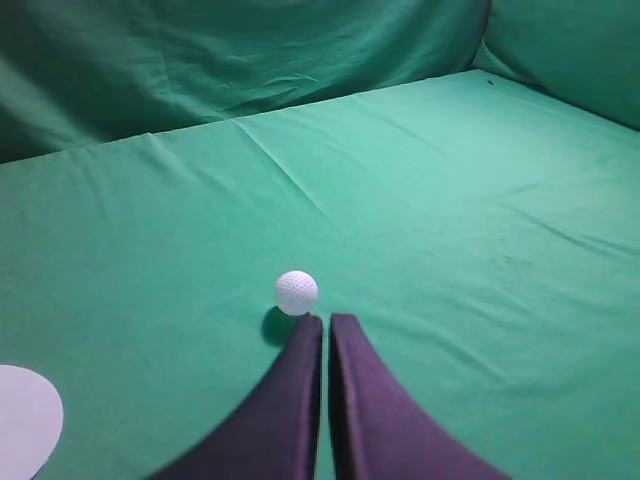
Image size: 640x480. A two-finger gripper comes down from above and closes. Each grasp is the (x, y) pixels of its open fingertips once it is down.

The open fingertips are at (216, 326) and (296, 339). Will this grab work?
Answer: No

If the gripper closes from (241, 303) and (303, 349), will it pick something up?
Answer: No

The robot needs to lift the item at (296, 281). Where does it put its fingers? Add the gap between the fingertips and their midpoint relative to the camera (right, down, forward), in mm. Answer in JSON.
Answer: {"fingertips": [[270, 288], [324, 321]], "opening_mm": 64, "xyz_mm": [-21, 74, 450]}

